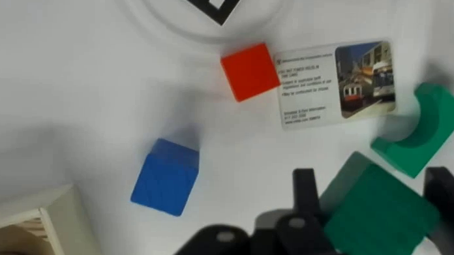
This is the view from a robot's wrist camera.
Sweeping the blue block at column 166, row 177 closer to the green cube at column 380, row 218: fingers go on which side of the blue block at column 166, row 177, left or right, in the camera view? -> left
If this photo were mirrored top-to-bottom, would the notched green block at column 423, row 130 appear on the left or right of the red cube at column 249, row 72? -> right
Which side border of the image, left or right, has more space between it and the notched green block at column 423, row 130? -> left
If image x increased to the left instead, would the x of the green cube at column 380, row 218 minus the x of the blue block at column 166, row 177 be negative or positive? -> negative
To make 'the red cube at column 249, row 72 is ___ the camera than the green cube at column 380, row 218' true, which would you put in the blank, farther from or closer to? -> farther from
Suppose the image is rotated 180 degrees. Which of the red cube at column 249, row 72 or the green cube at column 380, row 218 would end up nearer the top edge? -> the green cube
